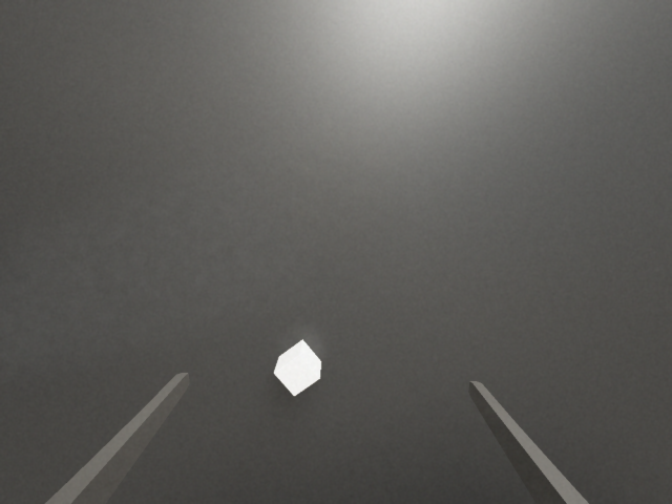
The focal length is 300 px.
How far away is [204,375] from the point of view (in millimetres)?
251

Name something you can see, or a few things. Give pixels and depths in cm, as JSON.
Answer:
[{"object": "block", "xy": [298, 368], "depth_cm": 22.4}]

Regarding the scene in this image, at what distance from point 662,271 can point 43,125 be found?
1.556 feet

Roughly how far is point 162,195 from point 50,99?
0.316ft

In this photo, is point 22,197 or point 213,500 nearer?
point 22,197

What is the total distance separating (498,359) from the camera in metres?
0.25

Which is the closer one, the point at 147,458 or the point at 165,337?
the point at 165,337

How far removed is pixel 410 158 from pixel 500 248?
0.10 meters

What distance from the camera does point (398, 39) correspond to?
20.6 centimetres

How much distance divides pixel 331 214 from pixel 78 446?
0.30 meters

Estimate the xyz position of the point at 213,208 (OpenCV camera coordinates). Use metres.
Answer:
(-0.091, -0.032, 0.226)

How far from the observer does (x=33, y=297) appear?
0.24 m

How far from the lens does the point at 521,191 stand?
226mm

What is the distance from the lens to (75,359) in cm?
24.7

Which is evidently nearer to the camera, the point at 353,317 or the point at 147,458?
the point at 353,317

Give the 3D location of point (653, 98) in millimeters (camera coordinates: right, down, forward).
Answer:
(225, -109, 215)

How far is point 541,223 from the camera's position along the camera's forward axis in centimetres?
23.0

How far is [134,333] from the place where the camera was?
0.799 feet
